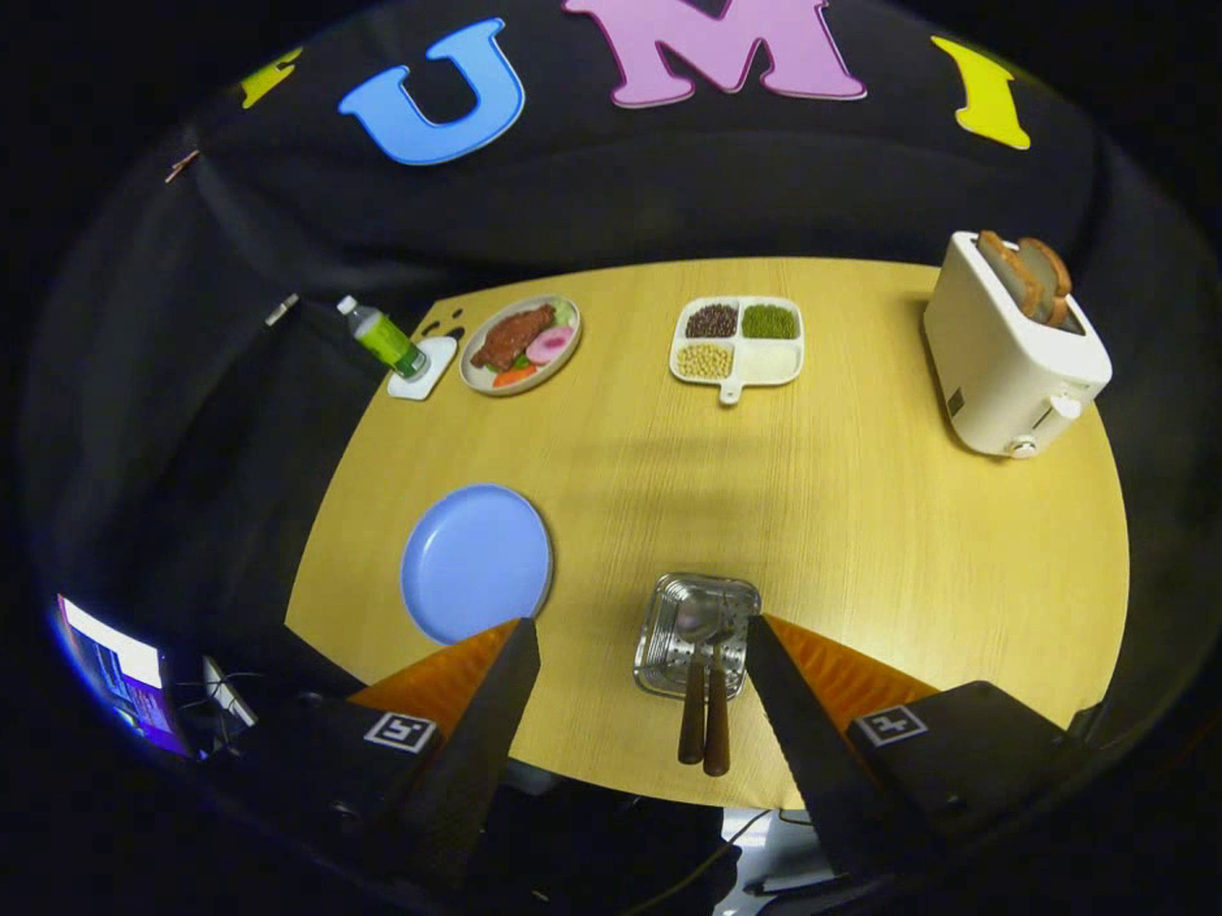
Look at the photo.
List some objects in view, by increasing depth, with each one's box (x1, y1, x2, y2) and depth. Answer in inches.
- blue plate: [400, 484, 550, 644], 17.5 in
- white divided tray: [669, 295, 806, 406], 18.3 in
- green bottle: [337, 297, 429, 381], 21.4 in
- plate of food: [458, 295, 582, 397], 23.4 in

